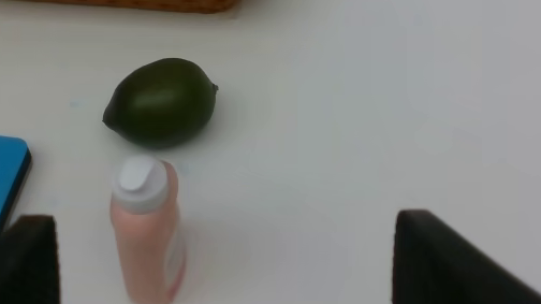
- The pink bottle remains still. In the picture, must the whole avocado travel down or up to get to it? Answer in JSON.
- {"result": "down"}
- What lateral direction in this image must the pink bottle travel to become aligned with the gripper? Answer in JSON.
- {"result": "right"}
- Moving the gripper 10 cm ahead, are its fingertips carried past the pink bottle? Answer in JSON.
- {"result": false}
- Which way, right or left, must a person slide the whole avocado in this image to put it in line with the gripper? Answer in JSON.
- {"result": "right"}
